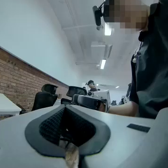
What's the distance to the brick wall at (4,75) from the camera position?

Relative to the camera, the brick wall at (4,75) sits at a depth of 670 mm.

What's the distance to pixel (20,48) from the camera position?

Relative to the camera, pixel (20,48) sits at a depth of 753 mm.

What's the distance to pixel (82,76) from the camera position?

Relative to the camera, pixel (82,76) sits at a depth of 5307 mm.

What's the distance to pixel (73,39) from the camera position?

Relative to the camera, pixel (73,39) sits at a depth of 2497 mm.

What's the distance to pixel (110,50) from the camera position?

Relative to the camera, pixel (110,50) sits at a depth of 2662 mm.

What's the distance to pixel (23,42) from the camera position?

Relative to the camera, pixel (23,42) sits at a depth of 766 mm.

